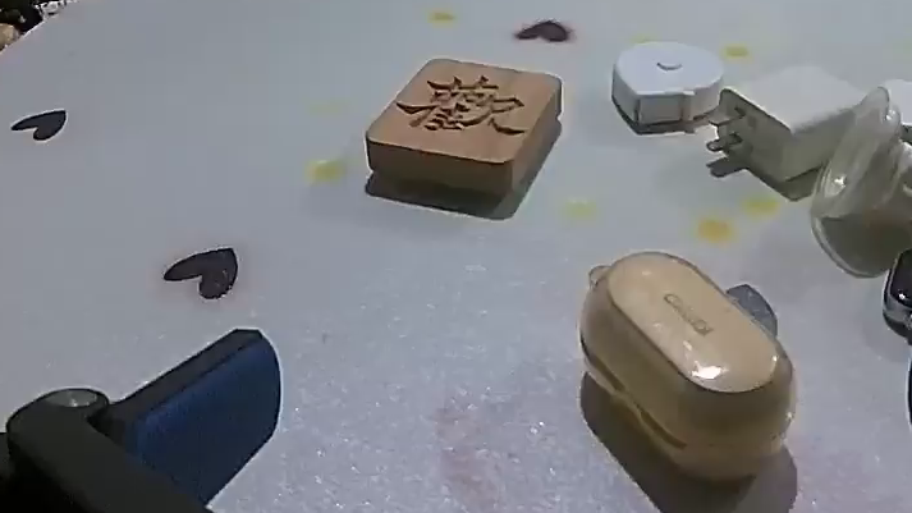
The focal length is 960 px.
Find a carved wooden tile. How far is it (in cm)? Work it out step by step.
Position in the image: (466, 128)
Edges: (373, 121), (551, 146)
Apparent size = sqrt((551 - 373)^2 + (146 - 121)^2) = 180 px
True size ≈ 7.4 cm
Distance from the camera = focal length * true size / apparent size = 960 * 7.4 / 180 = 39.5 cm
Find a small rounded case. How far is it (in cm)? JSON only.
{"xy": [683, 369], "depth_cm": 24.5}
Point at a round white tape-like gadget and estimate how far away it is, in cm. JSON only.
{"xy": [661, 83], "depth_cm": 42.6}
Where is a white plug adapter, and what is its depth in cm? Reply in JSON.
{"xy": [789, 138], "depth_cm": 37.6}
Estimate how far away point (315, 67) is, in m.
0.47
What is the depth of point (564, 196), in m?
0.38
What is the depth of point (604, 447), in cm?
26.6
